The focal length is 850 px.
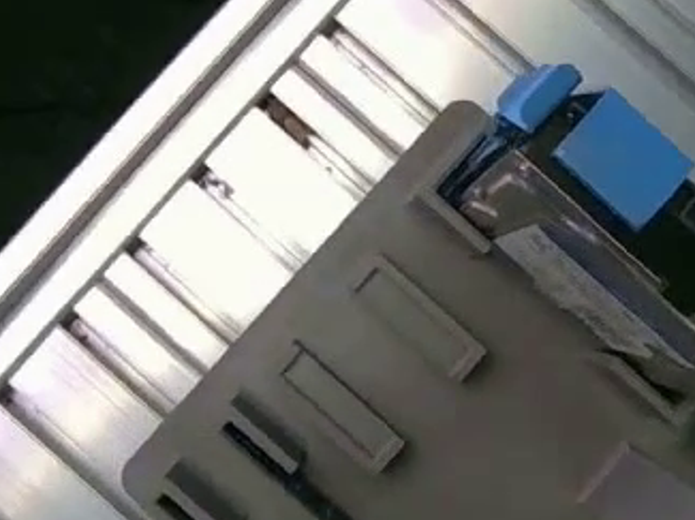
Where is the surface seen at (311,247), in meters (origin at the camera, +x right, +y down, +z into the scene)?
(-0.014, -0.005, 0.347)

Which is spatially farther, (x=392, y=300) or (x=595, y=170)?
(x=392, y=300)

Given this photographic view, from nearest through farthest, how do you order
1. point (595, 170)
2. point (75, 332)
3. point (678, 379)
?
point (595, 170), point (678, 379), point (75, 332)

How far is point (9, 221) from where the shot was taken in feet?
3.918

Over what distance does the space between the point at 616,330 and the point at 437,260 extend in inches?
3.43

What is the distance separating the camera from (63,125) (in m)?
1.192

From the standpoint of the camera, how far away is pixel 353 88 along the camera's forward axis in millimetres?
348

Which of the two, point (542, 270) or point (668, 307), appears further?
point (542, 270)

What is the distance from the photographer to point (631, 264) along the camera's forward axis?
0.193 metres

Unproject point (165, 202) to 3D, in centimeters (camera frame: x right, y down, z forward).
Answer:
(-7.4, -2.4, 35.2)

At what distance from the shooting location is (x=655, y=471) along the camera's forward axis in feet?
0.972

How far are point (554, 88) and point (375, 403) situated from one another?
18.4cm

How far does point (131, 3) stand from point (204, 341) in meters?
0.958

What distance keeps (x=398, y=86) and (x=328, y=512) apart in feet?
0.562

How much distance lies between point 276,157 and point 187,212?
0.043 m

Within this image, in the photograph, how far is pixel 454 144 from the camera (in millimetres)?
336

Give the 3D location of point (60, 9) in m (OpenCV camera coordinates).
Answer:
(-0.399, -0.349, 1.190)

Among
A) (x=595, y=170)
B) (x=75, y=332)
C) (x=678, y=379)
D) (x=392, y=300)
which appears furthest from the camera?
(x=75, y=332)

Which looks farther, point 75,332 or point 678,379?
point 75,332

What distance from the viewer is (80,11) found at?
1.189m

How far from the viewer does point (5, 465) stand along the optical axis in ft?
1.146

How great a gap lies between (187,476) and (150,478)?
0.020 m

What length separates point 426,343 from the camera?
32.9 cm
